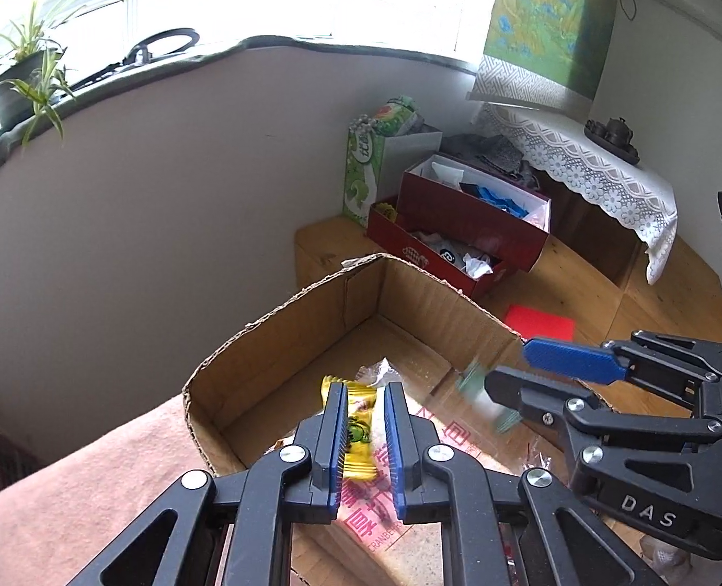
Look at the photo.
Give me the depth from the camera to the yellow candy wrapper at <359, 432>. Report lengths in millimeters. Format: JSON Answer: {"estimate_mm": 136}
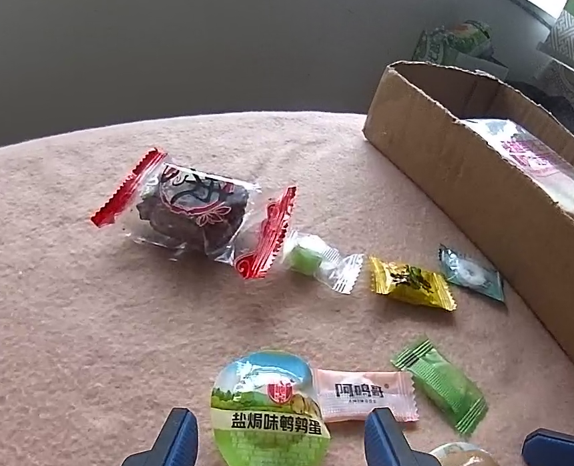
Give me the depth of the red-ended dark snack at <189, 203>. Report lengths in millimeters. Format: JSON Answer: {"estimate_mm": 173}
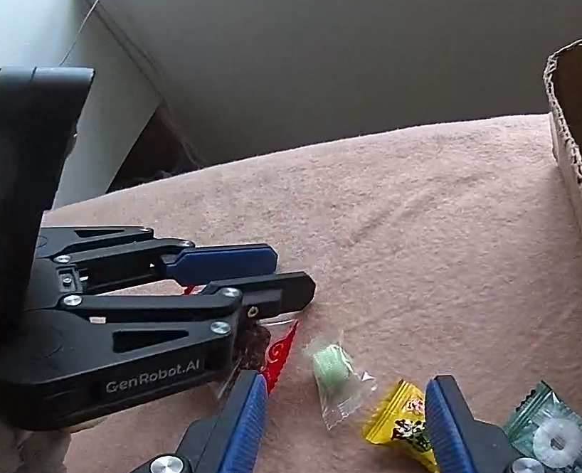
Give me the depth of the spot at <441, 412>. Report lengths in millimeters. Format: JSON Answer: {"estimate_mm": 95}
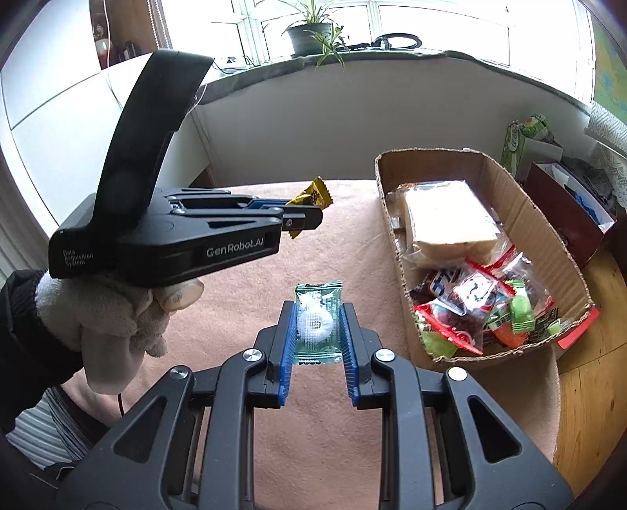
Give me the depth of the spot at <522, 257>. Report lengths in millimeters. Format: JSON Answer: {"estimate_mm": 159}
